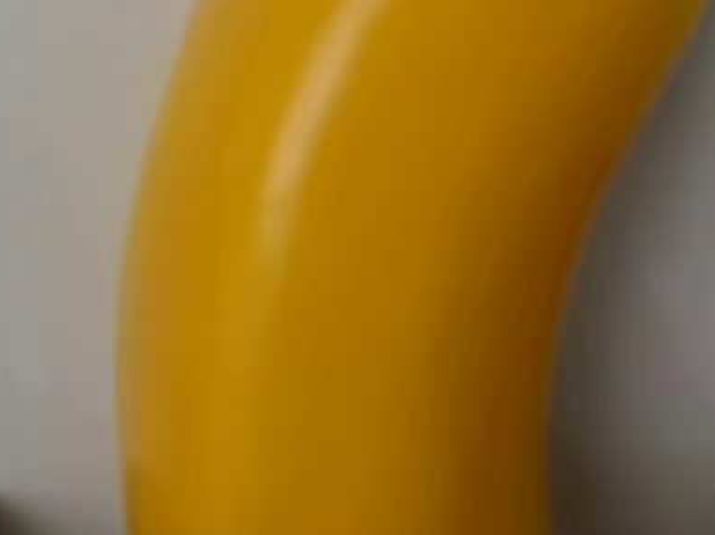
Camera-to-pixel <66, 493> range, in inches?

around 4.4 inches

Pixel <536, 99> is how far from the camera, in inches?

around 3.1 inches

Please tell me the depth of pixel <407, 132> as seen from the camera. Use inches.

around 3.0 inches

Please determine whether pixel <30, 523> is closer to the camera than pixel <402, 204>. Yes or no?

no

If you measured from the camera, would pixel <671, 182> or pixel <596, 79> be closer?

pixel <596, 79>

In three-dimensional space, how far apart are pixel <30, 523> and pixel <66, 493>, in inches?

around 0.2 inches

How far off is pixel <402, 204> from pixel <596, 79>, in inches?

around 0.7 inches

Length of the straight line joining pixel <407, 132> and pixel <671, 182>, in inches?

around 1.7 inches

